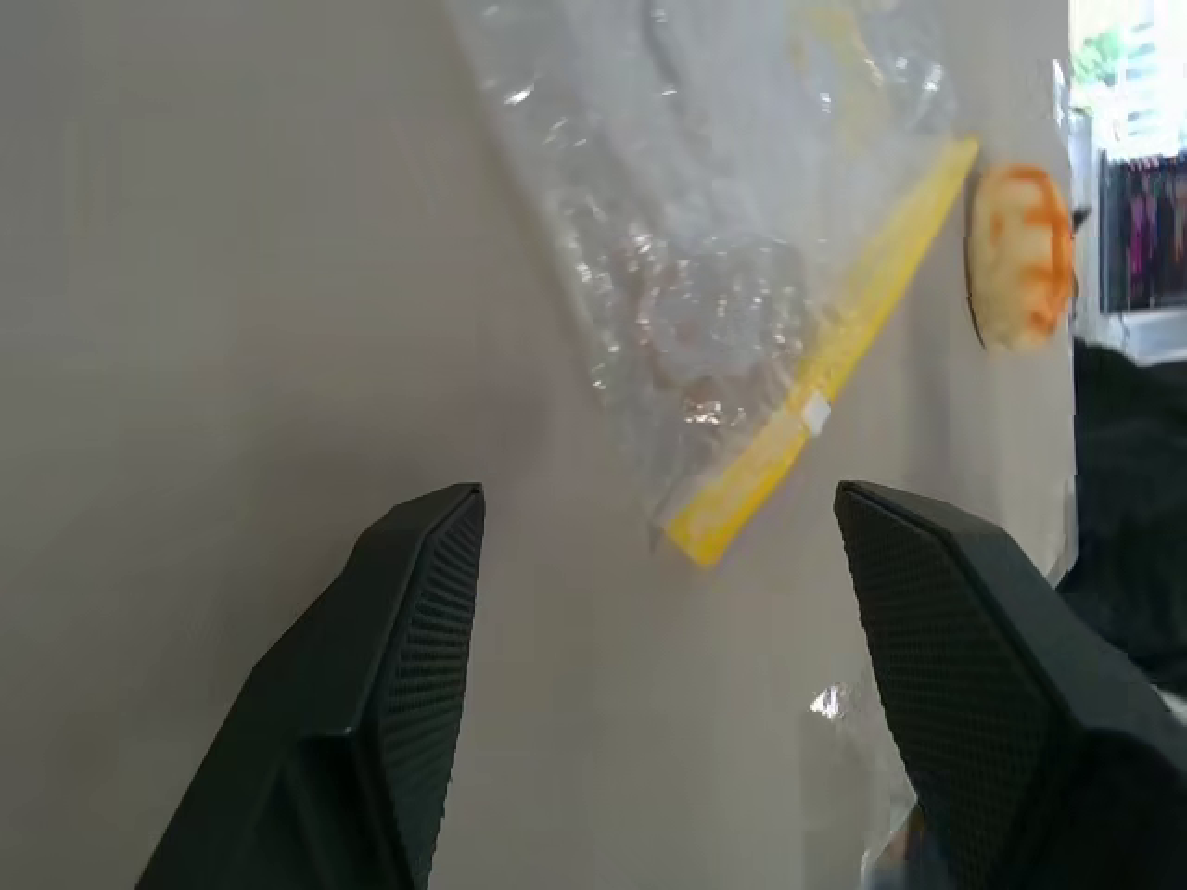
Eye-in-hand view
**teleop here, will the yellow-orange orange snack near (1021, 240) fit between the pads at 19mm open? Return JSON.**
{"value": false}

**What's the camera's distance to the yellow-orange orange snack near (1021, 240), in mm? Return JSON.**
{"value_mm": 329}

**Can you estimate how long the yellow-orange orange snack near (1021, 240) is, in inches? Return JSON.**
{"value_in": 3.4}

